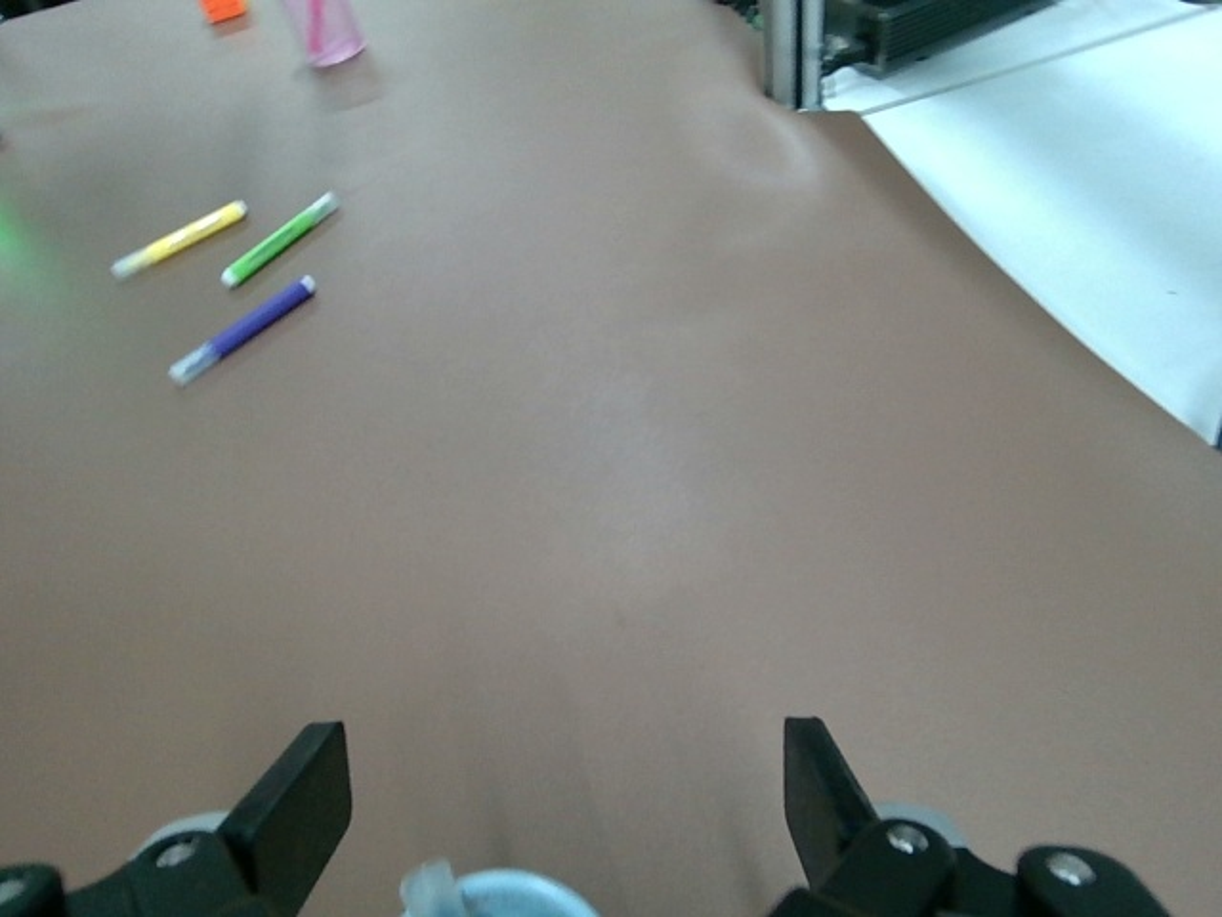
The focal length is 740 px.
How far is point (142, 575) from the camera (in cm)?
45.7
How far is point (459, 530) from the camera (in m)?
0.437
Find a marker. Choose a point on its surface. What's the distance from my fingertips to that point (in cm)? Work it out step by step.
Where the fingertips would meet: pixel (566, 730), depth ≈ 16.4 cm
Marker: pixel (294, 295), depth ≈ 61.0 cm
Forward = object depth − fingertip depth = 61.0 − 16.4 = 44.6 cm
Right of the fingertips ≈ -25.5 cm
Down from the fingertips ≈ -19.8 cm
Distance = √(forward² + right² + down²) = √(44.6² + (-25.5)² + (-19.8)²) = 55.1 cm
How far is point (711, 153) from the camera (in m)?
0.650
